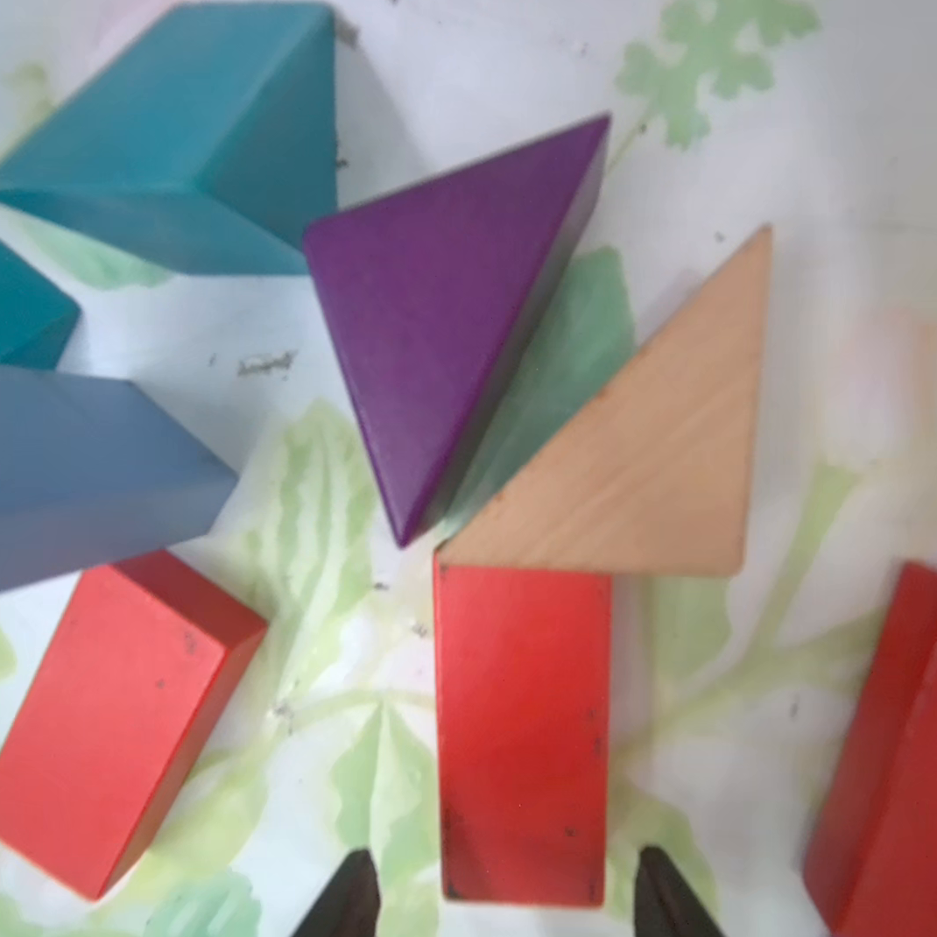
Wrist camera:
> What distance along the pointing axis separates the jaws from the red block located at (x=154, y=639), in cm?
2.3 cm
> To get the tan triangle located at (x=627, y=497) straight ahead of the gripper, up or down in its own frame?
Up
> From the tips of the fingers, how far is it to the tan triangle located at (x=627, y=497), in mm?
60 mm
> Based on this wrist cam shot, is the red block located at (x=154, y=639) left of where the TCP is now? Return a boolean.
True
